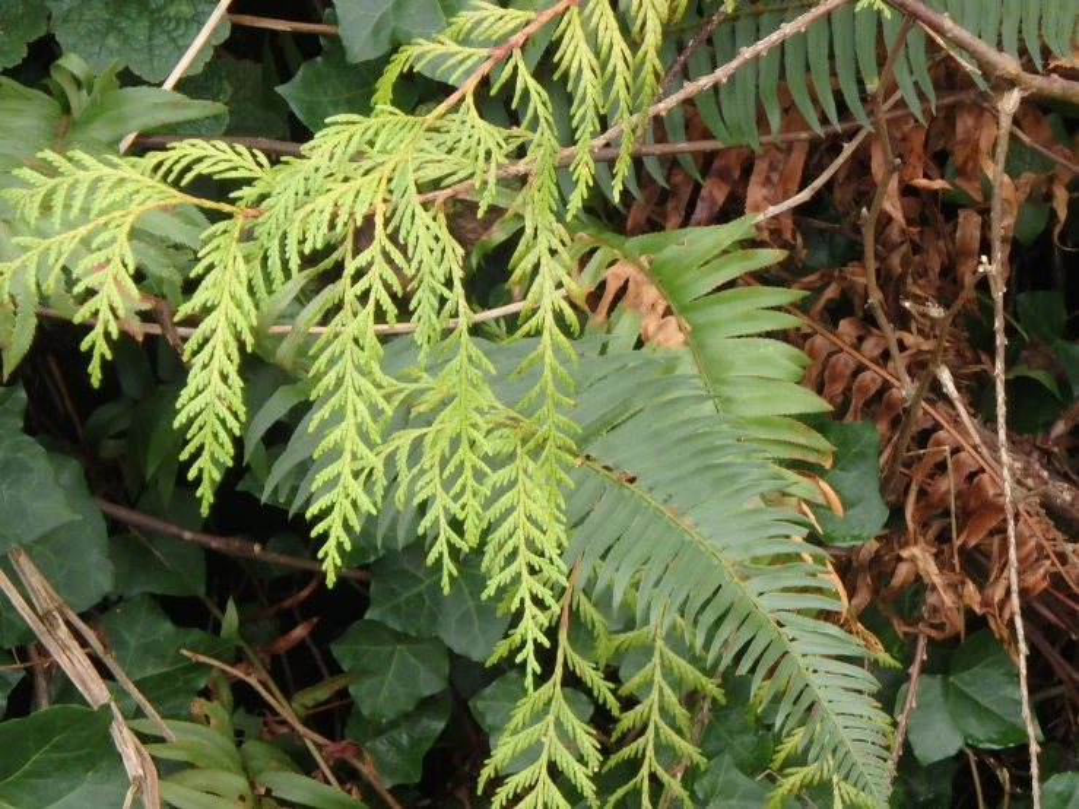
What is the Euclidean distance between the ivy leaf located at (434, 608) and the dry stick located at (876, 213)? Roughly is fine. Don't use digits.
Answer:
thirty-six centimetres
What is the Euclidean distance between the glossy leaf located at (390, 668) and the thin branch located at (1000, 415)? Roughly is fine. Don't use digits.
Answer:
forty centimetres
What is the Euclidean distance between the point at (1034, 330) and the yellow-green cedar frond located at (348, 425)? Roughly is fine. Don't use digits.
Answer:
fifty-nine centimetres
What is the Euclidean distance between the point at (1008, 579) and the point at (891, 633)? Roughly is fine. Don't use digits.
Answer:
nine centimetres
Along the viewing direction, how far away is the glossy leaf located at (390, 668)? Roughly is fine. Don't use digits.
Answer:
ninety-nine centimetres
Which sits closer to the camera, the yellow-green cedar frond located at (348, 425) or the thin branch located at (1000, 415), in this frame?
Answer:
the yellow-green cedar frond
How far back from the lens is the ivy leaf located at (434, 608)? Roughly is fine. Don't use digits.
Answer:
ninety-eight centimetres
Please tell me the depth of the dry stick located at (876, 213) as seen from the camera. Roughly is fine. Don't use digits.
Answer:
ninety-one centimetres
